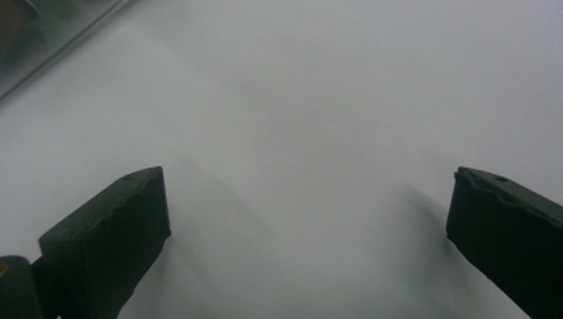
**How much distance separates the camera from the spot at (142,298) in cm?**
Its depth is about 9.3 centimeters.

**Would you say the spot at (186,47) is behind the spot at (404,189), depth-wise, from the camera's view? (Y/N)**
Y

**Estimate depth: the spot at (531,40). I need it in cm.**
About 13.6 centimeters.

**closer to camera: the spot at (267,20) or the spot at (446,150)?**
The spot at (446,150), it seems.

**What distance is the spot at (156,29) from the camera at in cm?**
The depth is 13.8 centimeters.

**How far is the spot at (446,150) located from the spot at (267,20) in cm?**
Approximately 10.0 centimeters.

